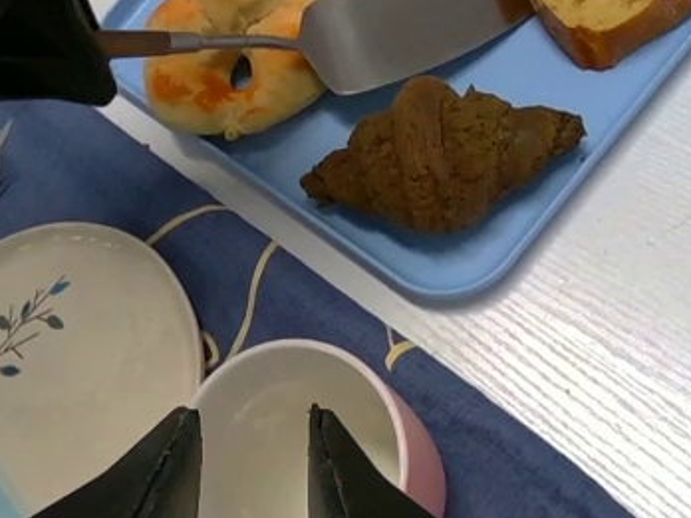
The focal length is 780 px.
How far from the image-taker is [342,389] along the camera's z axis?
263 mm

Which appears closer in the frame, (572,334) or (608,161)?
(572,334)

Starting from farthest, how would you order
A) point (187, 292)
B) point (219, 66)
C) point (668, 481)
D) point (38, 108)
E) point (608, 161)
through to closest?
1. point (38, 108)
2. point (219, 66)
3. point (187, 292)
4. point (608, 161)
5. point (668, 481)

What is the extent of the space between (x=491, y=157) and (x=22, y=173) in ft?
0.963

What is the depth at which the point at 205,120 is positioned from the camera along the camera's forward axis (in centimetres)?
41.3

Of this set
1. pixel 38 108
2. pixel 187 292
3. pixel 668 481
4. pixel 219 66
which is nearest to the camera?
pixel 668 481

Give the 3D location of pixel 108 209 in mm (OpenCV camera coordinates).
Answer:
(-133, -28, 433)

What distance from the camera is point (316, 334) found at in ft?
1.165

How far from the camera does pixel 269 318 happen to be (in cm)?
36.9

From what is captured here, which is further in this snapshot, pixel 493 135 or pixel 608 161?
pixel 608 161

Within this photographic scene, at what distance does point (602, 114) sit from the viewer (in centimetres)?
36.3

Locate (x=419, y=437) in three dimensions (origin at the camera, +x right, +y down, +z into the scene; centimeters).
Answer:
(2.4, 5.8, 25.0)

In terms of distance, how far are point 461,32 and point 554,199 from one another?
0.336 ft

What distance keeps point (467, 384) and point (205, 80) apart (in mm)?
212

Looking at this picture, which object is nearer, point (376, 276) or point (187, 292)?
point (376, 276)

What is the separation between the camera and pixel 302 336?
1.177ft

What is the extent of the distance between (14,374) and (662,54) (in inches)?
14.03

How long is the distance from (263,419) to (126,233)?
0.624ft

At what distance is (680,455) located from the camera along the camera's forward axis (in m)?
0.296

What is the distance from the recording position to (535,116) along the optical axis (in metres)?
0.341

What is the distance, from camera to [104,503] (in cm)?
9.3

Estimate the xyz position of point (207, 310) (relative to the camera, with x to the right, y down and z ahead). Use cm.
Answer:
(-6.9, 2.6, 38.7)

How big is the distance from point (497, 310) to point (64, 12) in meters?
0.214
